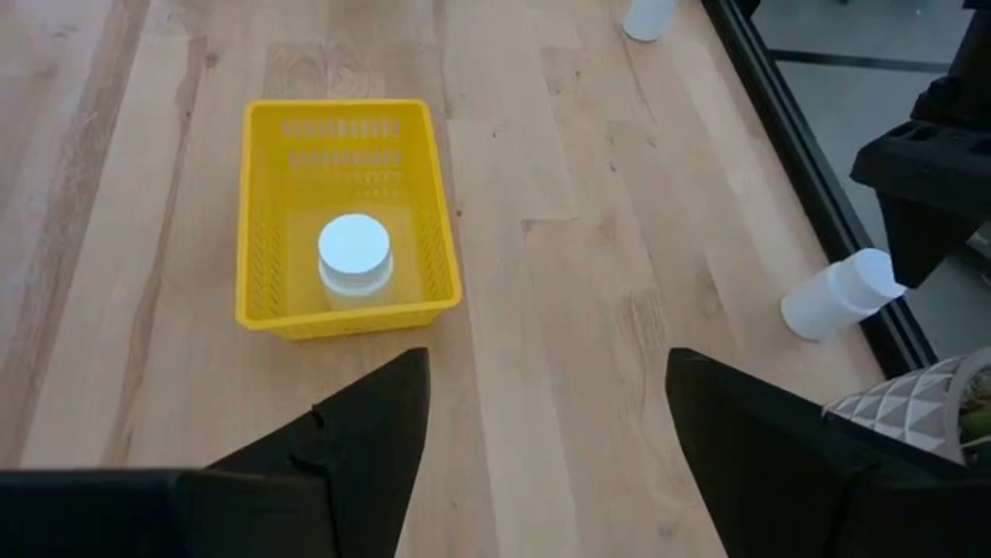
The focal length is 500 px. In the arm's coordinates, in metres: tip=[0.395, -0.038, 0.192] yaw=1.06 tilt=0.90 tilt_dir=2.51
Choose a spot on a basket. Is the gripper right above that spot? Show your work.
Basket: at (318, 174)
Going straight down, the gripper lands at: (461, 495)
Gap right in the picture ~ -0.109 m
Gap up in the picture ~ 0.199 m
Picture right, in the arm's axes = (cos(yaw), sin(yaw)) = (cos(1.06), sin(1.06)) = (0.489, 0.872)
Picture up, in the arm's axes = (-sin(yaw), cos(yaw)) = (-0.872, 0.489)
Move = gap right * picture right + gap up * picture up = -0.109 * (0.489, 0.872) + 0.199 * (-0.872, 0.489) = (-0.227, 0.002) m
Goal = tip + move = (0.395, -0.038) + (-0.227, 0.002) = (0.168, -0.036) m
Distance to move = sqrt((-0.227)**2 + 0.002**2) = 0.227 m
Lined up (within 0.02 m)? 0.227 >= 0.02, so no
